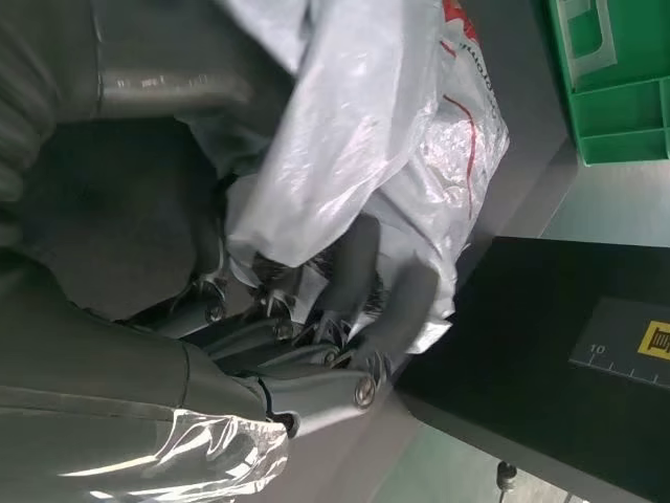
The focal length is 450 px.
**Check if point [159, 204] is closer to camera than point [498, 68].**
yep

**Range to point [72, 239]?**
The depth is 176 millimetres.

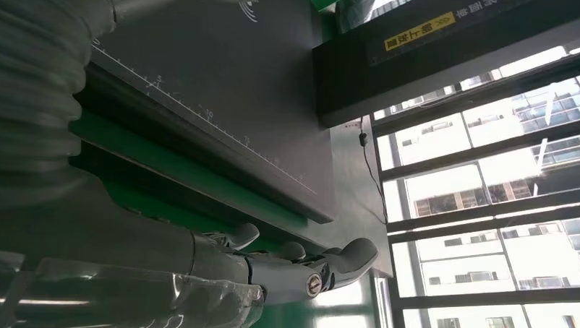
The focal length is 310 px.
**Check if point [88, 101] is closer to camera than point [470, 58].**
yep

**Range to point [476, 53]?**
The depth is 394 millimetres.

